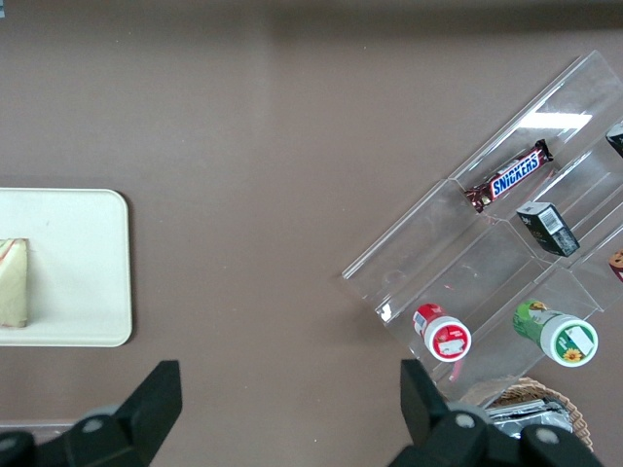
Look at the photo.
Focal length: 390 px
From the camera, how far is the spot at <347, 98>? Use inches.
23.4 in
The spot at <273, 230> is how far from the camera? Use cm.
61.4 cm
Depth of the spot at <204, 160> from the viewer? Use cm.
60.3 cm
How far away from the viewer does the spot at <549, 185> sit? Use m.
0.549 m
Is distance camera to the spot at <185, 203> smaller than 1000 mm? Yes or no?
Yes
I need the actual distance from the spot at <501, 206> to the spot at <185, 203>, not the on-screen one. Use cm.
48.9 cm
